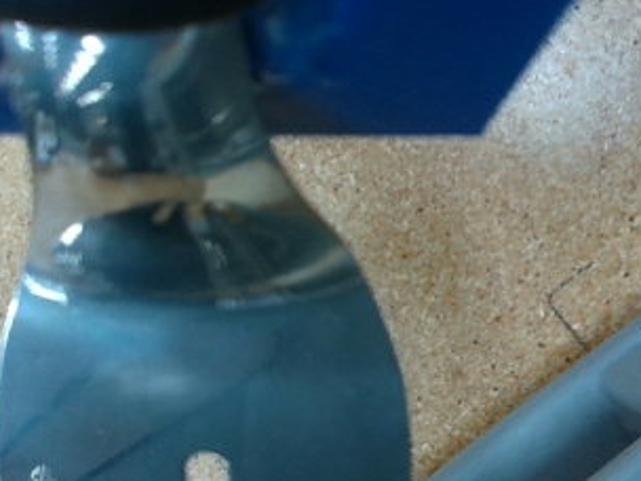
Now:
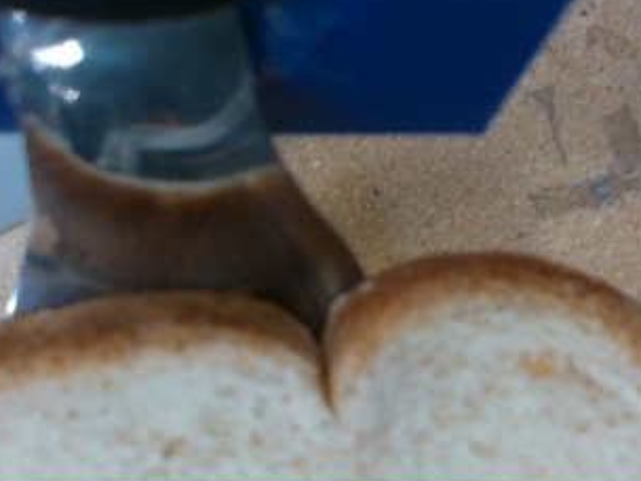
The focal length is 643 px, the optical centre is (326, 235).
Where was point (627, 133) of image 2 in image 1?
out of view
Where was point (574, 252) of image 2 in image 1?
out of view
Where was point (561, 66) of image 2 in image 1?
out of view
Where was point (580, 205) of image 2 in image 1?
out of view
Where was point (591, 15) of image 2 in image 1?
out of view
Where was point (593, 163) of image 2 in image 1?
out of view
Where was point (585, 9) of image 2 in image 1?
out of view
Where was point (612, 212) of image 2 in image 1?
out of view
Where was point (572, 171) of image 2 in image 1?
out of view
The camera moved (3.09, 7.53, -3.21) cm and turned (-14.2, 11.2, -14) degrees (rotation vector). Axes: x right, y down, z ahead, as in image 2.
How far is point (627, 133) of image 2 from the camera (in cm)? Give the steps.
Match in image 1: out of view, so can't triangulate
Depth by eye: about 23.0 cm
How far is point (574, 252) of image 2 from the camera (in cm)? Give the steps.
Match in image 1: out of view, so can't triangulate
Depth by eye: about 23.7 cm
